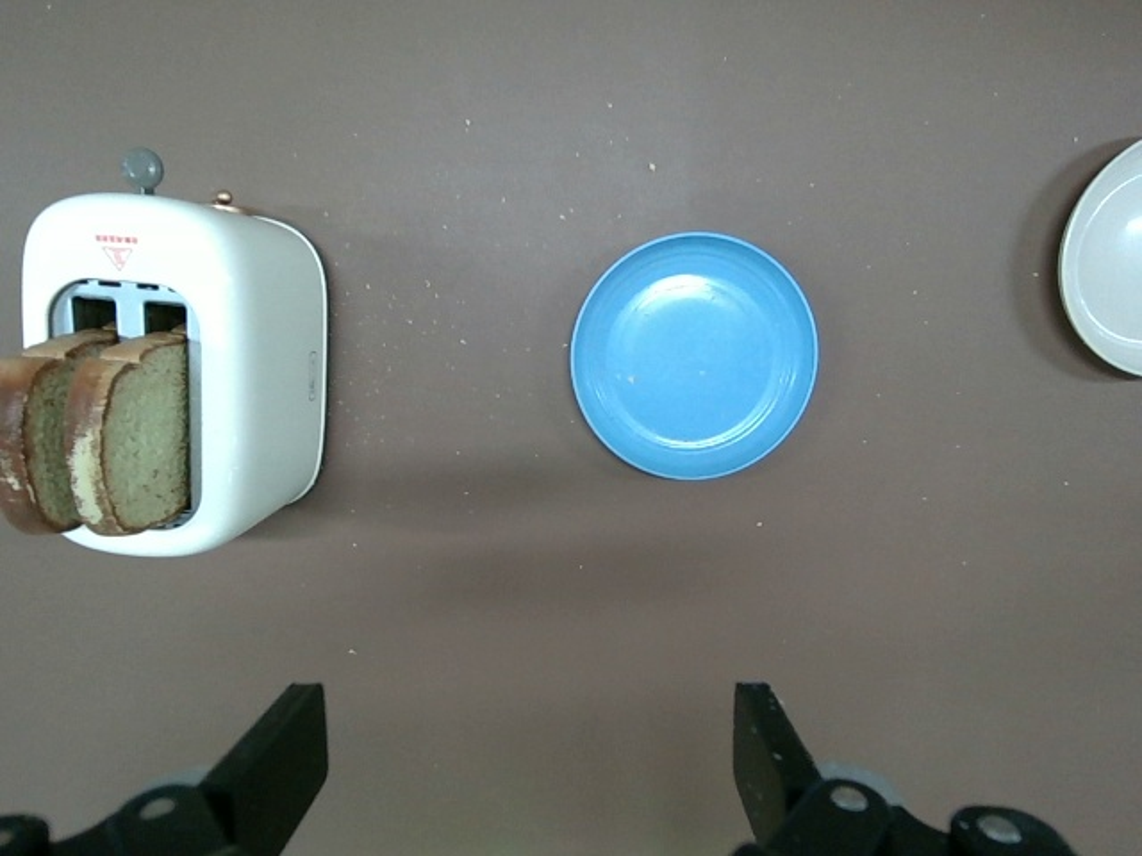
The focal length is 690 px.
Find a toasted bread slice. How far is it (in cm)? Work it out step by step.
Location: (38, 507)
Endpoints: (58, 337), (58, 532)
Size in the image = 532 − 337 = 195 px
Physical size ≈ 10.6 cm
Depth = focal length × physical size ÷ size in the image = 690 × 10.6 ÷ 195 = 37.5 cm
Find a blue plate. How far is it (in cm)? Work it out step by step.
Location: (696, 334)
Endpoints: (571, 356), (816, 356)
Size in the image = 816 − 571 = 245 px
Physical size ≈ 19.7 cm
Depth = focal length × physical size ÷ size in the image = 690 × 19.7 ÷ 245 = 55.5 cm
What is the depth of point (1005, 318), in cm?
57.4
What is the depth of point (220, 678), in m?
0.620
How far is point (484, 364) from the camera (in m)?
0.572
